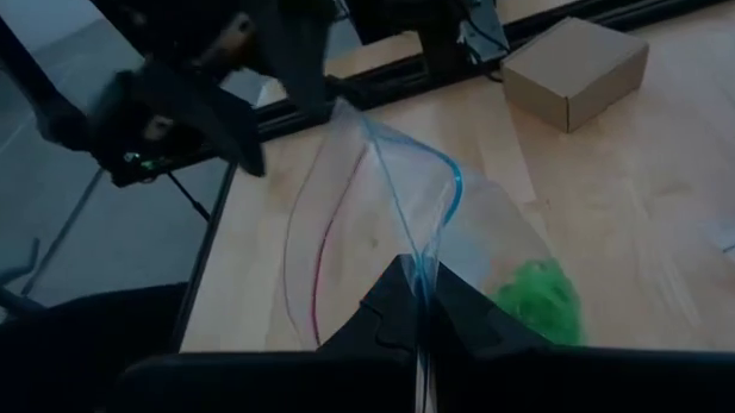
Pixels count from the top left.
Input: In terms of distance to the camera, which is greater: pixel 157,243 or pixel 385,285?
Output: Pixel 157,243 sits farther back.
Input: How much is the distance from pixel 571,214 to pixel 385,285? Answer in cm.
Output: Straight line: 33.8 cm.
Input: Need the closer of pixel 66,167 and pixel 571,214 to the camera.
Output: That would be pixel 571,214.
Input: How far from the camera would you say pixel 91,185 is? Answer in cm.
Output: Looks like 247.2 cm.
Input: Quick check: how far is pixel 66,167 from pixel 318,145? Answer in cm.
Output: Straight line: 307.5 cm.
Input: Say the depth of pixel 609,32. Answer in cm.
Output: 41.1 cm, roughly.
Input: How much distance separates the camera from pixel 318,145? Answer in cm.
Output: 58.1 cm from the camera.
